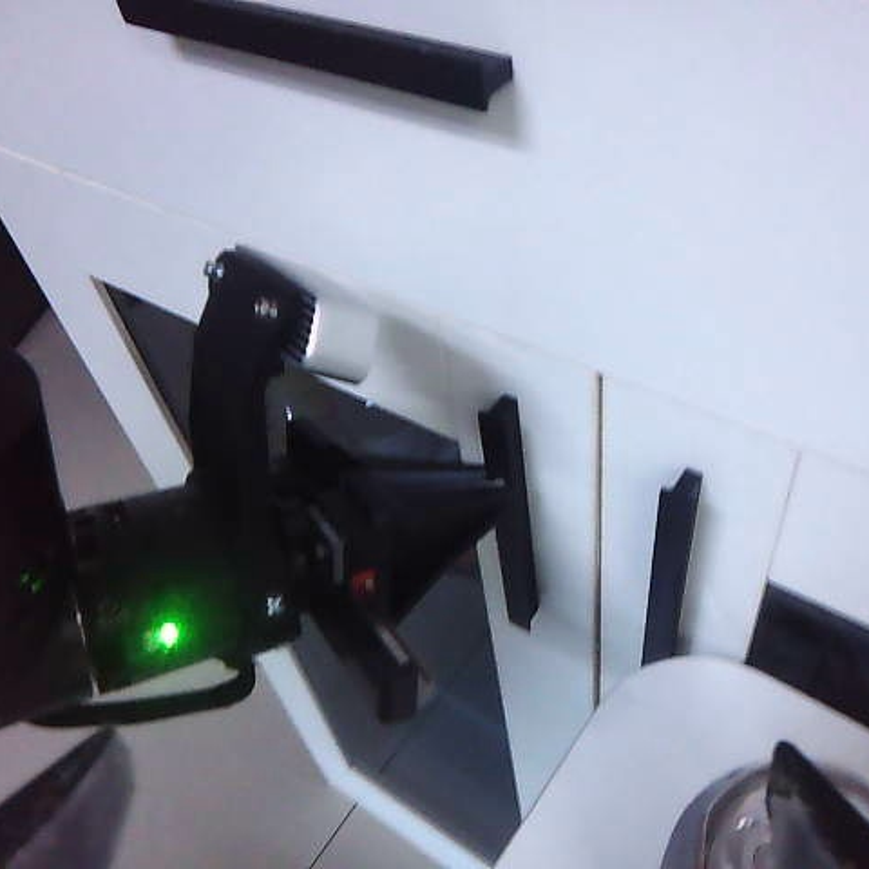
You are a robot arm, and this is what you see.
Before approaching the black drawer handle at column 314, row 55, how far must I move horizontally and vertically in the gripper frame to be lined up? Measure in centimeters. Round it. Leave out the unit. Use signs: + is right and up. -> -5, 5
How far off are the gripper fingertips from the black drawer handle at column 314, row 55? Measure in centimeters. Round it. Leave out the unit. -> 21
